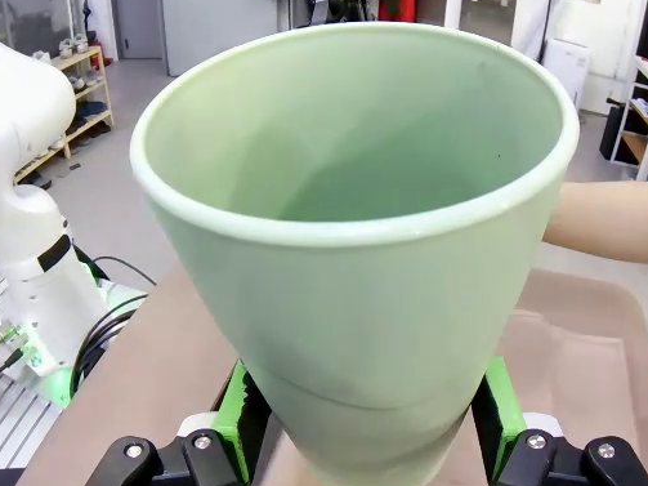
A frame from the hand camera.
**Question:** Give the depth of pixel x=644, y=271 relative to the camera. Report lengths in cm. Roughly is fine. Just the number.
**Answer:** 181

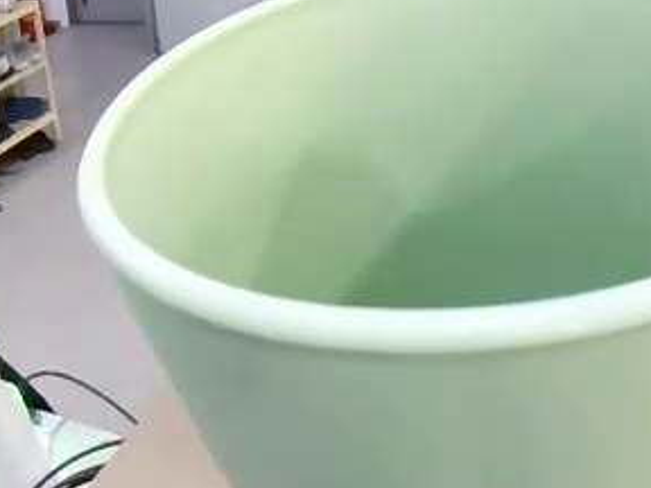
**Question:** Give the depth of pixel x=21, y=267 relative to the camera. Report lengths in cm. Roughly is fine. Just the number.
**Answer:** 247

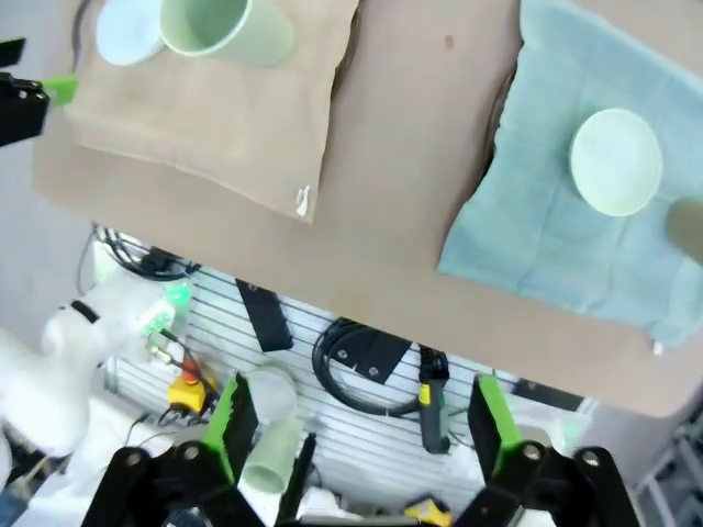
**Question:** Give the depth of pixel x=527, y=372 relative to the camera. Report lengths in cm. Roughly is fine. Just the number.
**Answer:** 50

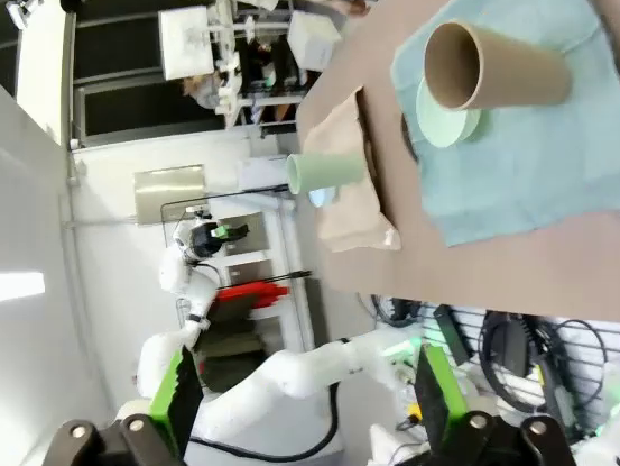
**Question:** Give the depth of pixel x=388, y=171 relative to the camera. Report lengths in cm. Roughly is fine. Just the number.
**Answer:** 81

